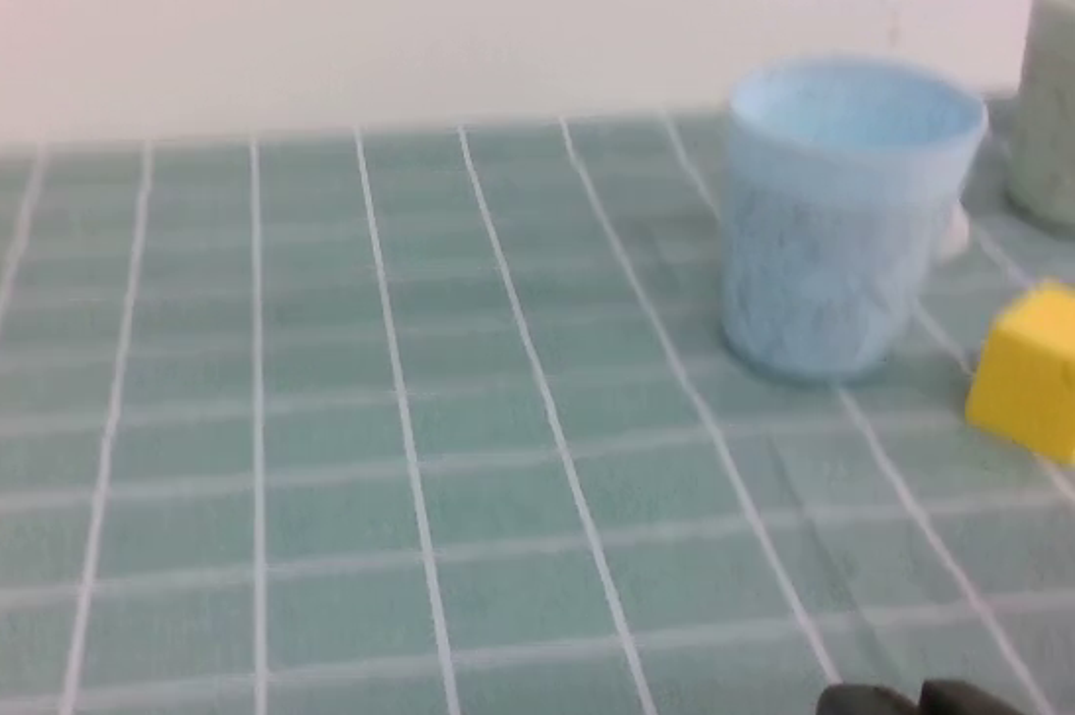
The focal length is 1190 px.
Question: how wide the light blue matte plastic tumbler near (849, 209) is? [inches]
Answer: Close to 2.6 in.

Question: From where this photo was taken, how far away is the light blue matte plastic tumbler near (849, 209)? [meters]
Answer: I'd say 0.360 m.

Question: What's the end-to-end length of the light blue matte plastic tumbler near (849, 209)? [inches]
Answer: Best guess, 4.3 in.

